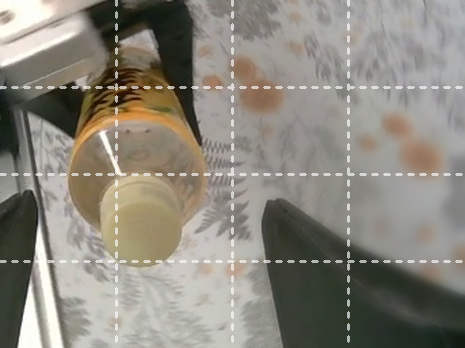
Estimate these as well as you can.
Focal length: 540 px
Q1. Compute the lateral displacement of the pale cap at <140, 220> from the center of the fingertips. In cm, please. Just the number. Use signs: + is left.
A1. 0.4

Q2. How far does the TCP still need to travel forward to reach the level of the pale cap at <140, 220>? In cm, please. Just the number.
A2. 2.1

